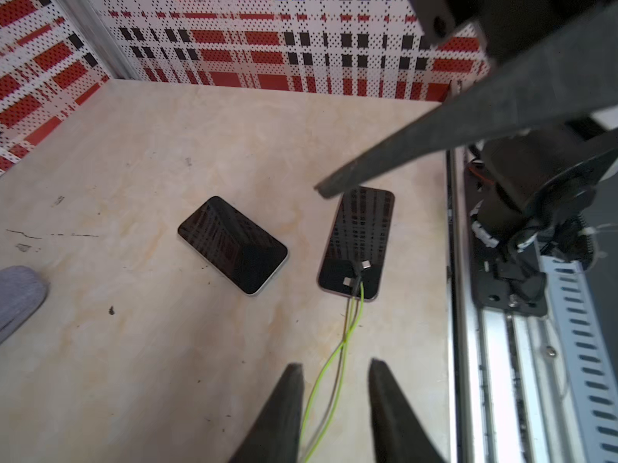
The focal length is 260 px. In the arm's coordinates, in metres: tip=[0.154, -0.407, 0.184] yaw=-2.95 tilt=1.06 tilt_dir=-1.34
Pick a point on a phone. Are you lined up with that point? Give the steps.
Phone: pixel (233, 243)
Going straight down, the gripper lands at: (347, 400)
Error right in the image ≈ -0.139 m
Error up in the image ≈ 0.159 m
Image right, in the arm's axes = (cos(yaw), sin(yaw)) = (cos(-2.95), sin(-2.95)) = (-0.982, -0.190)
Image up, in the arm's axes = (-sin(yaw), cos(yaw)) = (0.190, -0.982)
Move = error right × image right + error up × image up = -0.139 × (-0.982, -0.190) + 0.159 × (0.190, -0.982) = (0.167, -0.130) m
Target = tip + move = (0.154, -0.407) + (0.167, -0.130) = (0.321, -0.537) m
Distance to move = √(0.167² + (-0.130)²) = 0.212 m
Lined up (within 0.02 m)? 0.212 ≥ 0.02, so no
